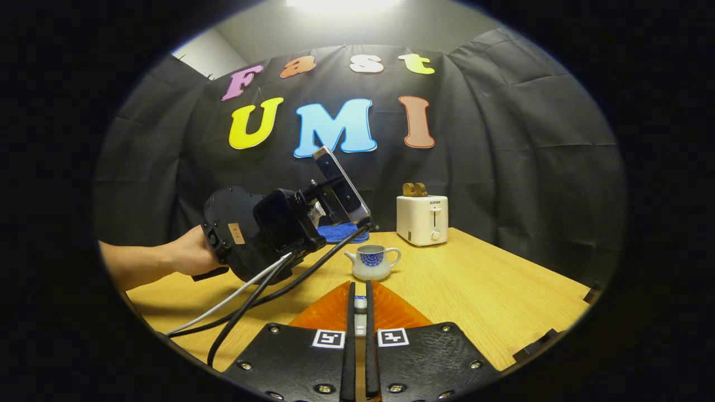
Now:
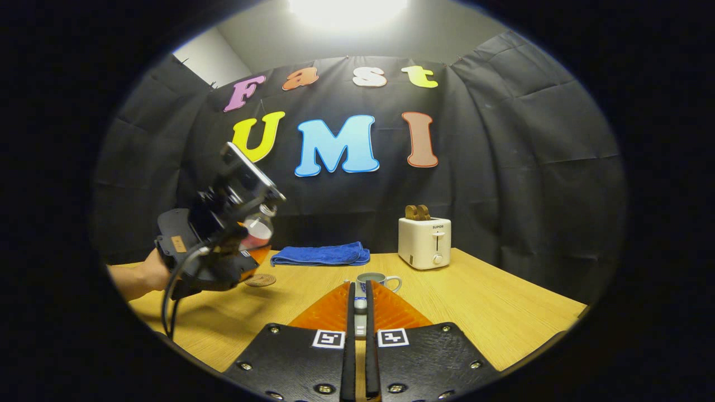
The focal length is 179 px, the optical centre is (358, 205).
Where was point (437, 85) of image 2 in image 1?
[433, 72]
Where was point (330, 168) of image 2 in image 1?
[329, 149]
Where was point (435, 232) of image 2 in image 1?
[433, 208]
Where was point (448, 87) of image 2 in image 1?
[444, 74]
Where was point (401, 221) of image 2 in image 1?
[399, 198]
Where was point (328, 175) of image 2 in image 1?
[327, 155]
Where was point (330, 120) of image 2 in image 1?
[328, 104]
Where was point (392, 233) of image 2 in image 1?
[390, 210]
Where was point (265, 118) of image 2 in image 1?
[263, 104]
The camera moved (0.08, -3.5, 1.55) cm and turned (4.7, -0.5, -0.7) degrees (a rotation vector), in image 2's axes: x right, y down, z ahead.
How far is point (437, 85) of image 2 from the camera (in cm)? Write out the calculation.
Match in image 1: (433, 72)
Lens distortion: too large to triangulate
Estimated depth ≈ 72.8 cm
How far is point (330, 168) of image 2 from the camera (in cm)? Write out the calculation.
Match in image 1: (329, 149)
Lens distortion: too large to triangulate
Estimated depth ≈ 69.4 cm
